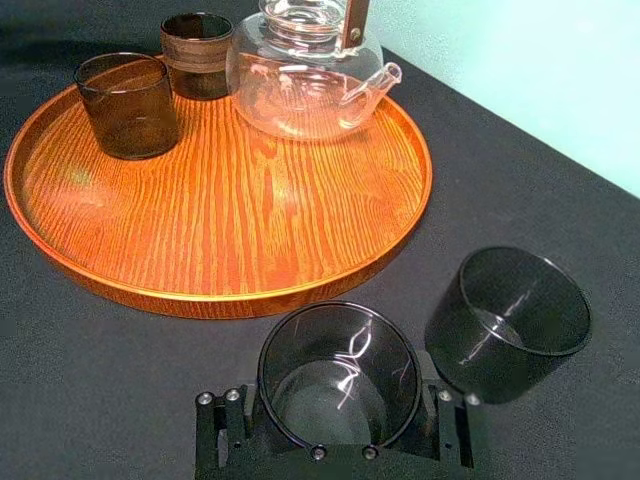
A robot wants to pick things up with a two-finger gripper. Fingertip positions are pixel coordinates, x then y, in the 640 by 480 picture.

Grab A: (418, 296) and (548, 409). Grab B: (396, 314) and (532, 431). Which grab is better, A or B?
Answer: A

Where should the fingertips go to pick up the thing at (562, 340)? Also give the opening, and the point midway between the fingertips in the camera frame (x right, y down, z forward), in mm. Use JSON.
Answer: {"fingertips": [[432, 277], [577, 384]], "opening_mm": 87, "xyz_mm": [95, 43, 210]}

